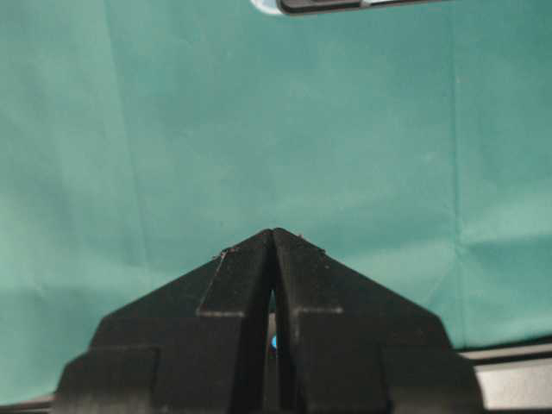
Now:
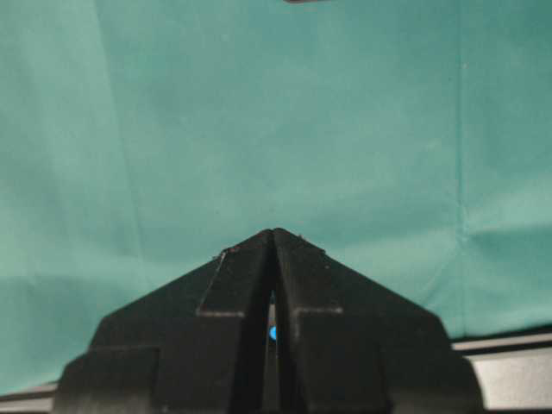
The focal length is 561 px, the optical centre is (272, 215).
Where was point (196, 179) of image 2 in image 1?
[200, 190]
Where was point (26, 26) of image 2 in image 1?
[41, 43]
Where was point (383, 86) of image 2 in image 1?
[381, 100]
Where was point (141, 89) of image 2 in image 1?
[148, 103]
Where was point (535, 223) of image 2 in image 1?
[531, 234]
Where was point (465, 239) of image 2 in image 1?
[463, 249]
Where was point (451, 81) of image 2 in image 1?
[447, 95]
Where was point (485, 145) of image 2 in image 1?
[480, 157]
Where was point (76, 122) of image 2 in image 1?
[86, 134]
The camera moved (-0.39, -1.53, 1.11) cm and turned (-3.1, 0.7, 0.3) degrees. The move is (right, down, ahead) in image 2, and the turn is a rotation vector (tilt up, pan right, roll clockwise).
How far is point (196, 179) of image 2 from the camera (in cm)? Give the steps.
Match in image 1: (200, 190)
Lens distortion: small
Without the rotation = (200, 190) rotated by (3.1, -0.7, -0.3) degrees = (193, 160)
Disparity in y = 160 - 179 = -19 px
Pixels from centre = 160 - 215 = -55 px
Depth = (focal length * move down - pixels from centre * move ahead) / disparity = (561 * (-1.53) - (-55) * 1.11) / (-19) = (-858.33 - (-61.05)) / (-19) = -797.28 / (-19) = 42.0 cm
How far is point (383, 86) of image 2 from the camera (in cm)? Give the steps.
Match in image 1: (381, 100)
Lens distortion: small
Without the rotation = (381, 100) rotated by (3.1, -0.7, -0.3) degrees = (375, 68)
Disparity in y = 68 - 86 = -18 px
Pixels from centre = 68 - 215 = -147 px
Depth = (focal length * move down - pixels from centre * move ahead) / disparity = (561 * (-1.53) - (-147) * 1.11) / (-18) = (-858.33 - (-163.17)) / (-18) = -695.16 / (-18) = 38.6 cm
